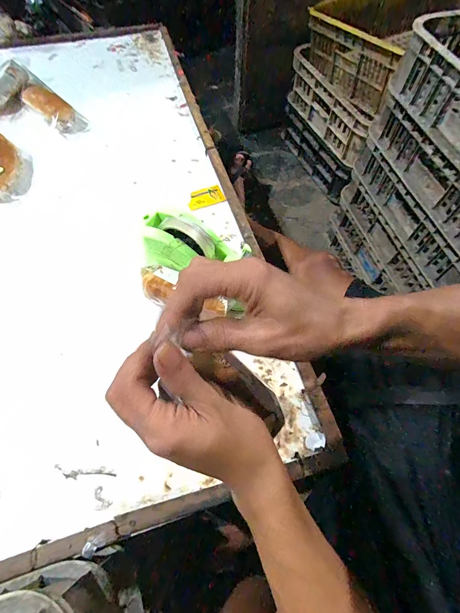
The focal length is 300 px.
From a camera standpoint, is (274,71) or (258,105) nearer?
(274,71)

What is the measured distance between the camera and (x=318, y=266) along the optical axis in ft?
1.983

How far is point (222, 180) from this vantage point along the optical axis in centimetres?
63.0

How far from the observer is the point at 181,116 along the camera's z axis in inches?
29.03

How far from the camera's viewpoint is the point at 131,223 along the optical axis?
0.588 meters

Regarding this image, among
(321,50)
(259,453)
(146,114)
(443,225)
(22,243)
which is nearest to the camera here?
(259,453)

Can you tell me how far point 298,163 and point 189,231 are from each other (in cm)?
82.3

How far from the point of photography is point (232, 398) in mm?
213

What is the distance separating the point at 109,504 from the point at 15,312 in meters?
0.341

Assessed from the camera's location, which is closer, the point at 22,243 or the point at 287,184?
the point at 22,243

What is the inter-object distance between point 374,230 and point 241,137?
704 millimetres

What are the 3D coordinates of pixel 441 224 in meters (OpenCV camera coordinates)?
(0.358, -0.139, 0.516)

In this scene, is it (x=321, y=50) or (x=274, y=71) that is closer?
(x=321, y=50)

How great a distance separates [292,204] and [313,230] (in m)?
0.128

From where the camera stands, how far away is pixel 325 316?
199 mm

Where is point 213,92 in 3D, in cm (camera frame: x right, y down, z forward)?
(-6.2, -79.9, 113.7)

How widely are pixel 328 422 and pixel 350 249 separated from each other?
20.80 inches

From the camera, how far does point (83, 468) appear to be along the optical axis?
15.33 inches

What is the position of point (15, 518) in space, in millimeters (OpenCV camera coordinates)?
(-254, 252, 359)

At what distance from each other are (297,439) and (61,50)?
1.132 meters

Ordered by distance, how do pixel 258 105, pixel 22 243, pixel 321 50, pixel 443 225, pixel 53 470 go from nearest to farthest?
pixel 53 470 < pixel 443 225 < pixel 22 243 < pixel 321 50 < pixel 258 105

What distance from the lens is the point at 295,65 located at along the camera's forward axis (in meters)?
0.929

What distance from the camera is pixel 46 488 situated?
14.85 inches
